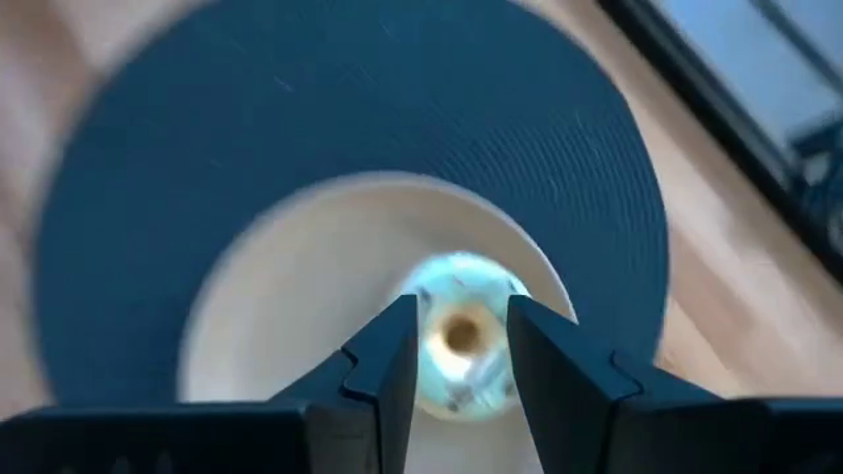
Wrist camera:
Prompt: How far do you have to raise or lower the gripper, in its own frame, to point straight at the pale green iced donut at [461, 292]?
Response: 43 millimeters down

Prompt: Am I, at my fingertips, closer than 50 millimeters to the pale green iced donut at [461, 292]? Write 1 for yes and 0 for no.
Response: 0

